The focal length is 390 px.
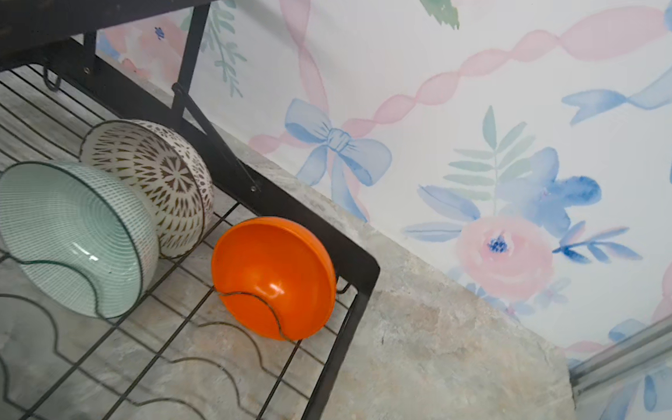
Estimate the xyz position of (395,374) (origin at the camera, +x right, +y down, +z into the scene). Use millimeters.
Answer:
(65, 170, 410)

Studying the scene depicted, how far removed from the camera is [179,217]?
0.345 meters

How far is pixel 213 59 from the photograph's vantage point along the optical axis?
1.666ft

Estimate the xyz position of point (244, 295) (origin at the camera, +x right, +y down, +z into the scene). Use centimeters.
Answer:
(-8.2, 7.5, 36.4)

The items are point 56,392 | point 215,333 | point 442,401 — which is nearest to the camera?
point 56,392

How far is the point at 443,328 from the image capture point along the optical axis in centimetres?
48.6

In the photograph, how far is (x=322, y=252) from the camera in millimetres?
320

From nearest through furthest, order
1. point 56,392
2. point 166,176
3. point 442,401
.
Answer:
1. point 56,392
2. point 166,176
3. point 442,401

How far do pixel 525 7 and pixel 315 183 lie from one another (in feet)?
1.020

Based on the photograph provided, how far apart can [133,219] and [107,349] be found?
0.357 feet

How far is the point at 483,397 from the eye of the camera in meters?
0.441

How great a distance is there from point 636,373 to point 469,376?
27.3 cm

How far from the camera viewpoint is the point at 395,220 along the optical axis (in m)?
0.544

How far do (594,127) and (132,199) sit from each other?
44.0 centimetres

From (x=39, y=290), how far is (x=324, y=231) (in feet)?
0.778

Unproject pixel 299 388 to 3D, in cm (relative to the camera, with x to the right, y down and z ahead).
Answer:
(-3.2, 15.2, 34.5)

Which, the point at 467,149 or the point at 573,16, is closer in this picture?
the point at 573,16

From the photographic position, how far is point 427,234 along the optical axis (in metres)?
0.539

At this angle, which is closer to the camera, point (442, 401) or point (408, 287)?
point (442, 401)

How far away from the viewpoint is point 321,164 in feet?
1.760

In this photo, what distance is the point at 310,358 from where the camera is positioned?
0.366 m
